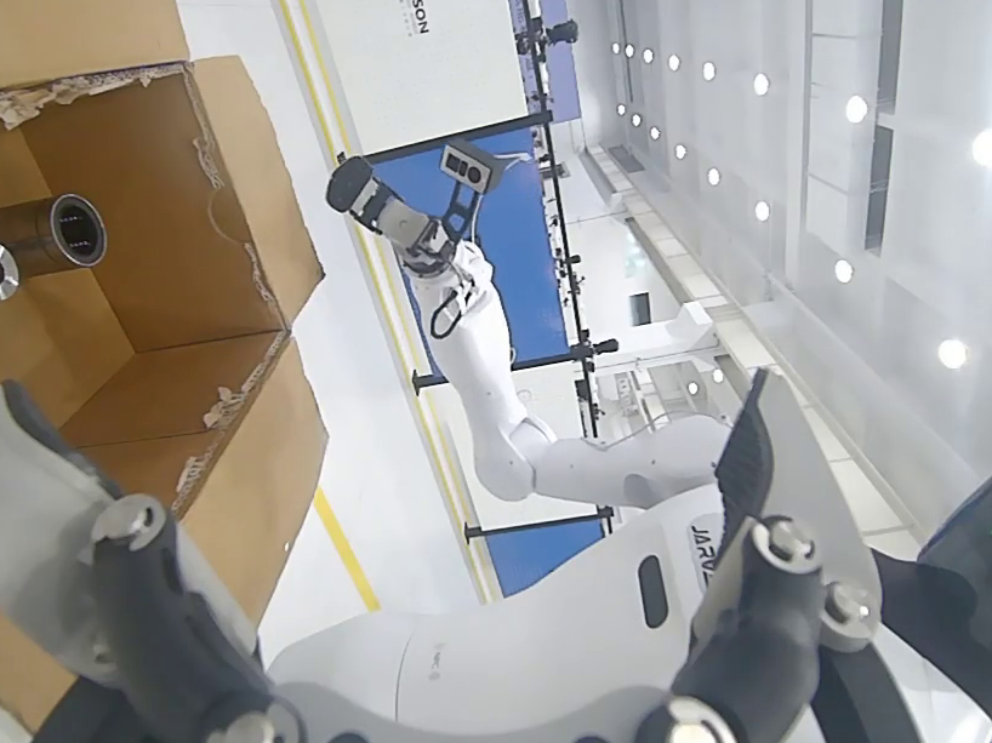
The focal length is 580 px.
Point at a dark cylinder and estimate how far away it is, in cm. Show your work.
Location: (52, 235)
Edges: (30, 202), (44, 274)
Size in the image = sqrt((44 - 30)^2 + (274 - 202)^2) = 73 px
Physical size: about 4.8 cm
Depth = focal length * physical size / size in the image = 580 * 4.8 / 73 = 38.1 cm
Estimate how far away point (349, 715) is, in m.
0.063
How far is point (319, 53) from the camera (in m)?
2.837
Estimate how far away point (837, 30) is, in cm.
539.8
